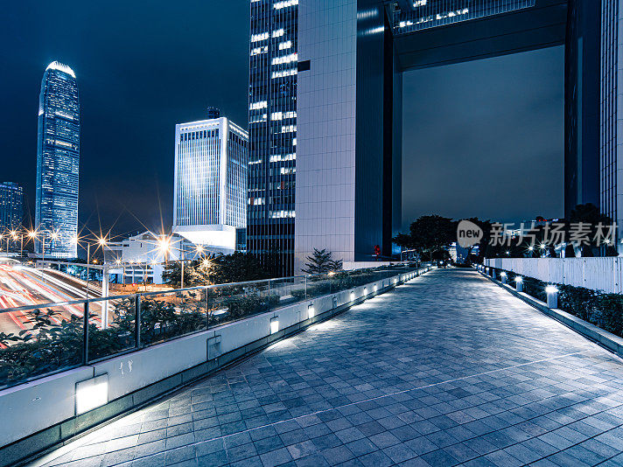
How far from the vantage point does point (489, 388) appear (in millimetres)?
5457

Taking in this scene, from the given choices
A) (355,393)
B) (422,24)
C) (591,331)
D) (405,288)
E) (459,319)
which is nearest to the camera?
(355,393)

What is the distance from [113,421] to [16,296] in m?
40.4

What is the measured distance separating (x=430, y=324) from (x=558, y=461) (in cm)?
767

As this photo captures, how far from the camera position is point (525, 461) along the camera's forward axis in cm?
351

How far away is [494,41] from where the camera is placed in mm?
78058

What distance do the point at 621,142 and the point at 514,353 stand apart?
39706 millimetres

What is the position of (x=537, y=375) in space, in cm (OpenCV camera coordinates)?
(420, 265, 611)

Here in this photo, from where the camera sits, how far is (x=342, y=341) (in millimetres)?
8588

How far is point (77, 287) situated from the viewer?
35.4 m

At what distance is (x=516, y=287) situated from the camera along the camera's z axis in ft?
64.7

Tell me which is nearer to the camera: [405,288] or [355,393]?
[355,393]

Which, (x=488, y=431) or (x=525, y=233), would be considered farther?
(x=525, y=233)

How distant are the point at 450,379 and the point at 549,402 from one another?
4.68 ft

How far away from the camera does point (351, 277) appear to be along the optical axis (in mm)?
15637

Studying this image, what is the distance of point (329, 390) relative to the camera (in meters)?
5.32

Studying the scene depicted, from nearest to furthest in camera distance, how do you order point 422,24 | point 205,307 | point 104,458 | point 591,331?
point 104,458 → point 205,307 → point 591,331 → point 422,24

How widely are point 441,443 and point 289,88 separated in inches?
3014

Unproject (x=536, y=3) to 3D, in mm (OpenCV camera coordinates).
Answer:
(43917, -44896, 64121)

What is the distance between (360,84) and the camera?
5532 centimetres

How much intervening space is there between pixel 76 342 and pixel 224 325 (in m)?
2.89

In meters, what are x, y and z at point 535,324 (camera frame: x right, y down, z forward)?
(7.37, 3.03, 10.85)

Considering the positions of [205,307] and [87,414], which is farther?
[205,307]
